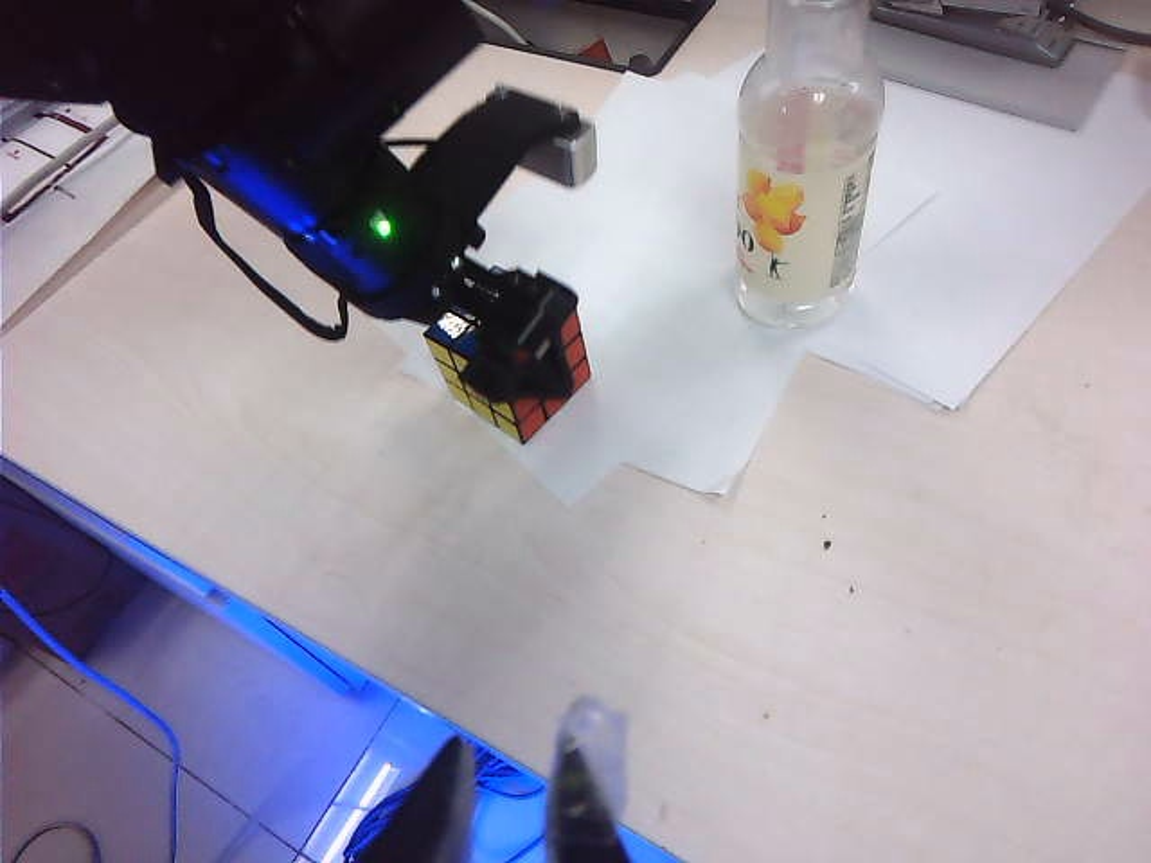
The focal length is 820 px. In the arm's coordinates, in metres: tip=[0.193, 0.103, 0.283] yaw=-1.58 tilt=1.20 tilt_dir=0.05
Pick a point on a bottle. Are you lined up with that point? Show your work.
Bottle: pixel (804, 164)
Where the gripper would land if it went straight down: below the picture
Offset right in the picture ≈ 0.080 m
Offset up in the picture ≈ 0.289 m
Picture right, in the arm's axes = (cos(yaw), sin(yaw)) = (cos(-1.58), sin(-1.58)) = (-0.009, -1.000)
Picture up, in the arm's axes = (-sin(yaw), cos(yaw)) = (1.000, -0.009)
Move = offset right * picture right + offset up * picture up = 0.080 * (-0.009, -1.000) + 0.289 * (1.000, -0.009) = (0.288, -0.083) m
Goal = tip + move = (0.193, 0.103) + (0.288, -0.083) = (0.481, 0.020) m
Length of the move = sqrt(0.288^2 + (-0.083)^2) = 0.300 m
Lined up (within 0.02 m)? 0.300 >= 0.02, so no
